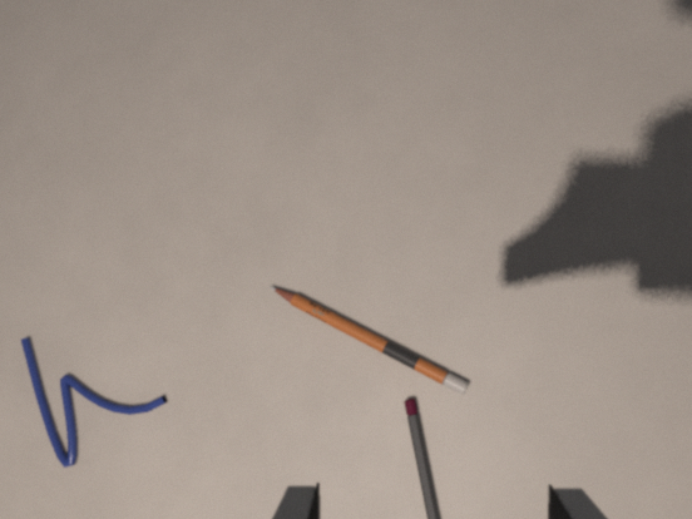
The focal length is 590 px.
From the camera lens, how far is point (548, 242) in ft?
1.169

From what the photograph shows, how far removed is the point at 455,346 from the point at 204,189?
0.679 ft

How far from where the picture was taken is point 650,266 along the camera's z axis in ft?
1.111

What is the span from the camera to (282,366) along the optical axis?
38.8cm

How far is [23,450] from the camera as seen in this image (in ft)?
1.403

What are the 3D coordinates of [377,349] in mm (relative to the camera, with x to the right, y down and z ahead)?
(20, 56, 366)

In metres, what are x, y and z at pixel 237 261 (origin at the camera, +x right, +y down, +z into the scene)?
(-0.074, 0.001, 0.409)

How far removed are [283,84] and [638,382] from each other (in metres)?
0.302

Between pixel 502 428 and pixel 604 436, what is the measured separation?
0.188ft

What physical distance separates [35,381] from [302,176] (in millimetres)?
240

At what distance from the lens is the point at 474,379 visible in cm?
35.4

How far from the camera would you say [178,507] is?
39.0cm

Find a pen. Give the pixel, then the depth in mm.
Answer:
(375, 341), 366 mm

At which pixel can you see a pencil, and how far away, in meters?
(424, 475), 0.346 meters

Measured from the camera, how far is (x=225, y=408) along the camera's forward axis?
0.393 meters

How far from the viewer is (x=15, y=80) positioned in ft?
1.598
